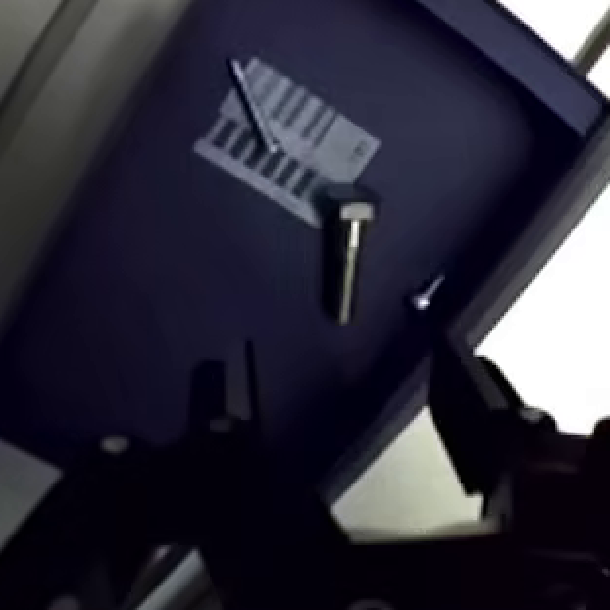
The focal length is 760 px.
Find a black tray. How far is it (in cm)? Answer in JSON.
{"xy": [179, 271], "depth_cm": 25.5}
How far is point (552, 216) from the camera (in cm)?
24.7
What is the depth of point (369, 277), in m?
0.256
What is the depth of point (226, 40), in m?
0.222
